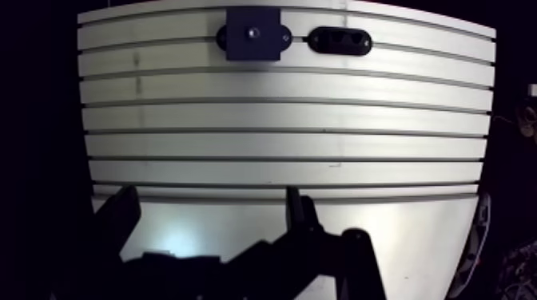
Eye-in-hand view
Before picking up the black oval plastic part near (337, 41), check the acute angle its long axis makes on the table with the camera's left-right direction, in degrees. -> 2
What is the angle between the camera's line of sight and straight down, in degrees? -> 15
